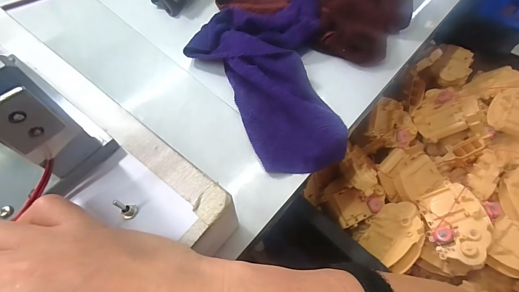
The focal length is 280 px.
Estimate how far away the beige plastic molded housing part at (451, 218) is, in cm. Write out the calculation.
Edges: (455, 182), (455, 259)
True span ~ 10.0 cm
Apparent span = 259 - 182 = 77 px
Depth = focal length * true span / apparent span = 280 * 10.0 / 77 = 36.4 cm
